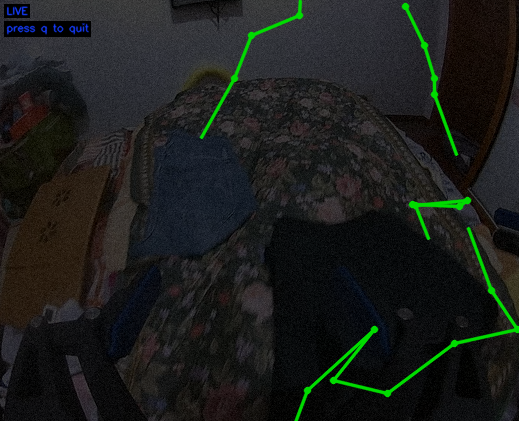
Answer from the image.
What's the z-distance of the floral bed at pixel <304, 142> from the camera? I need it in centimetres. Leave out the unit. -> 46.3
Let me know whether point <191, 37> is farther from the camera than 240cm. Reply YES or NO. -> NO
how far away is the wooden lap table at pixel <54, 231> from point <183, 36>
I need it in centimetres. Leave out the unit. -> 121.5
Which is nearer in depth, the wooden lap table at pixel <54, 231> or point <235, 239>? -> point <235, 239>
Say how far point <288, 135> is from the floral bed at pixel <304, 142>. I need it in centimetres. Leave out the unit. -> 10.2
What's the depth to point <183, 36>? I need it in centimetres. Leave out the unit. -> 98.6
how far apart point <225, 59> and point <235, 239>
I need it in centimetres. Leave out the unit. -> 128.1
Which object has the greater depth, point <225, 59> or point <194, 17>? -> point <225, 59>
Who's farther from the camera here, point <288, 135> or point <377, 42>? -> point <377, 42>
